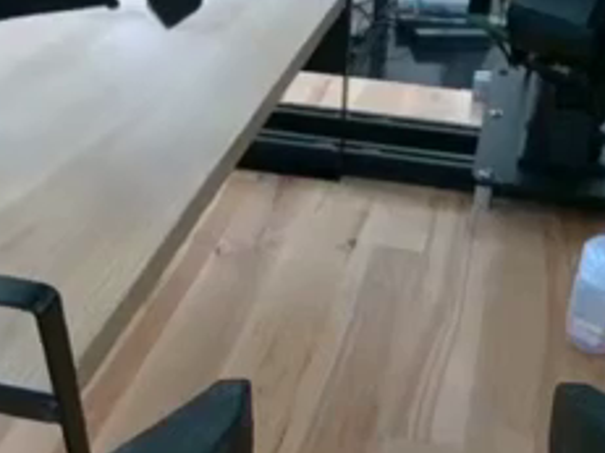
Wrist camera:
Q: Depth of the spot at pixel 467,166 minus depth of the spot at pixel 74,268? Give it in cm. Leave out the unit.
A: 33.2
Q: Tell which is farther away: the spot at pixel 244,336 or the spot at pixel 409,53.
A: spot at pixel 409,53
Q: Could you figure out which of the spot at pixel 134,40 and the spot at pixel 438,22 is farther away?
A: spot at pixel 438,22
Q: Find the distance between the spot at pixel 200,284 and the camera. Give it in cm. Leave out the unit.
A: 52.3
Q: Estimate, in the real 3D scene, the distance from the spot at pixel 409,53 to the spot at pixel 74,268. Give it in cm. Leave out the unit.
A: 228.1
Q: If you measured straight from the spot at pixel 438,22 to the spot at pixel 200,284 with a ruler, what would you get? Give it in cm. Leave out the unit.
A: 207.2
